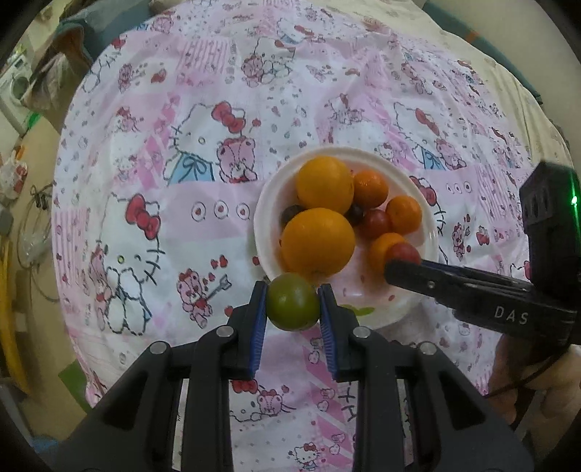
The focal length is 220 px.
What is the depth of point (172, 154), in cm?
21.2
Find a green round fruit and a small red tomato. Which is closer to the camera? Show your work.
Green round fruit: pixel (292, 307), depth ≈ 10.2 cm
Small red tomato: pixel (376, 222), depth ≈ 21.6 cm
Comparison: 10.2 < 21.6
Closer to the camera: green round fruit
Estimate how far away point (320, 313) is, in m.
0.109
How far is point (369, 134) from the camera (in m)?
0.273
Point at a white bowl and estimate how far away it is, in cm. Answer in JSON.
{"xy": [263, 203], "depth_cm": 21.0}
